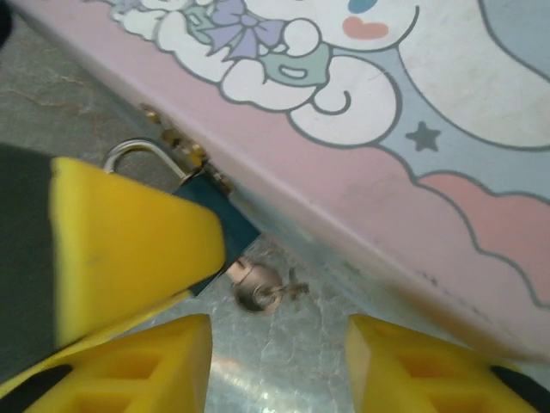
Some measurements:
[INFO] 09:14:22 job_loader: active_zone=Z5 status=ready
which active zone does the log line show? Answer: The active zone is Z5.
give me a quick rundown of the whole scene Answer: A pink and pale blue box with cartoon artwork sits on a grey, marbled-looking surface. A dark padlock with a silver shackle is by a brass-coloured latch on its side, with a key and a round metal piece at its lower end. Yellow gripper parts come in from the left and bottom of the view.
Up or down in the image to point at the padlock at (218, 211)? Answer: up
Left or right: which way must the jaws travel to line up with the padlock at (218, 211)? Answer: left
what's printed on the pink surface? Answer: White cartoon characters with bows and a star
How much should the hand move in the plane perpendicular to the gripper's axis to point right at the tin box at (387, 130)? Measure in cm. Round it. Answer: right 2 cm and up 6 cm
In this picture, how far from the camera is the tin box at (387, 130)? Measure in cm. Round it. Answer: ~6 cm
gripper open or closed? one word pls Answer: Open
